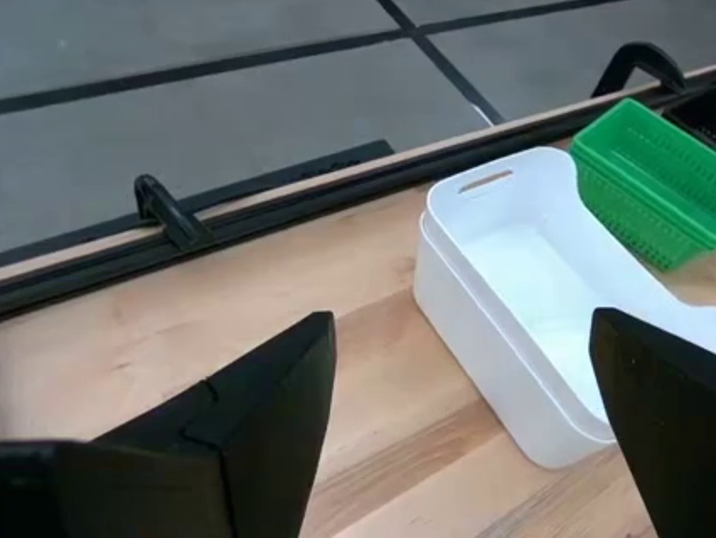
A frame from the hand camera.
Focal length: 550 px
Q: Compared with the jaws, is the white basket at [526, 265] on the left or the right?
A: Right.
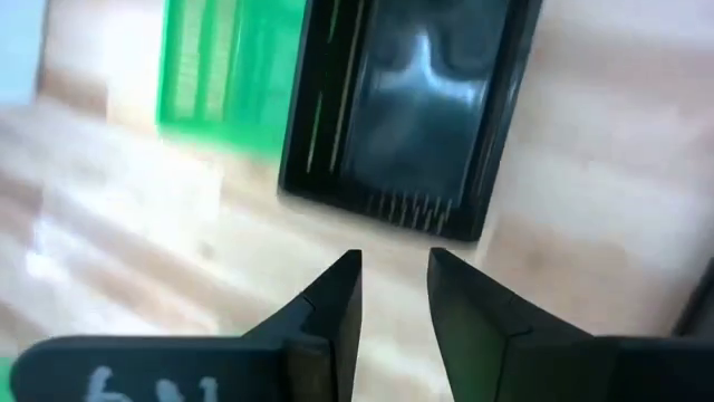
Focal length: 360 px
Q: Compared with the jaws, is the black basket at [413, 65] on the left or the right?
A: Right.
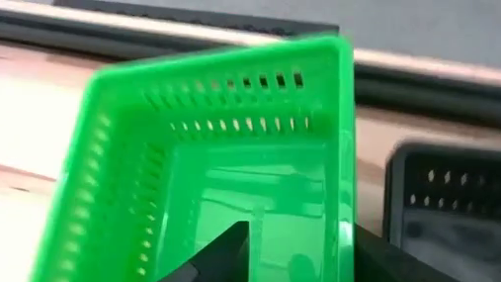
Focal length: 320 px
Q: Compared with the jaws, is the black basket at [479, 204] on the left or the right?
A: Right.
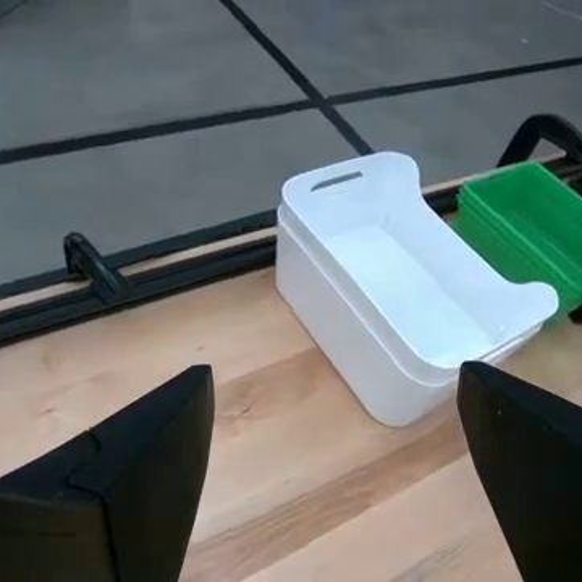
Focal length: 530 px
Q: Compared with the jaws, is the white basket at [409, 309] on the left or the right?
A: Right.
